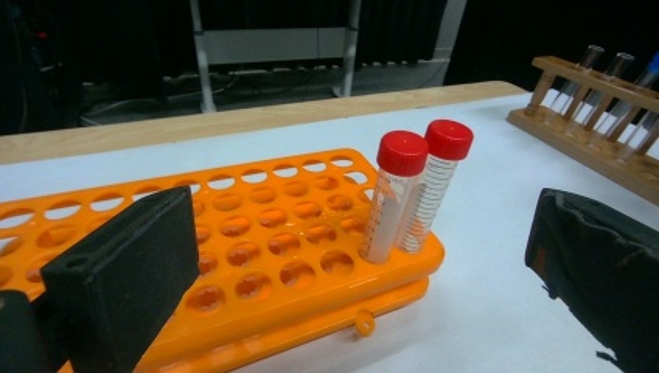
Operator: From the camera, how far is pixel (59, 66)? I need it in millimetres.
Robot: 1387 mm.
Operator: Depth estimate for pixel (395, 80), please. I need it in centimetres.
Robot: 229.3 cm.
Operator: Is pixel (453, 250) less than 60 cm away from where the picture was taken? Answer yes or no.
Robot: Yes.
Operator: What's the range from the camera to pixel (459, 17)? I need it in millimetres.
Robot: 2555 mm.
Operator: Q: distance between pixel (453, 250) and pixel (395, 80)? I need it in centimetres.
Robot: 220.6 cm.
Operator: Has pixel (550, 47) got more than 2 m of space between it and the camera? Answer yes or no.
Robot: No.
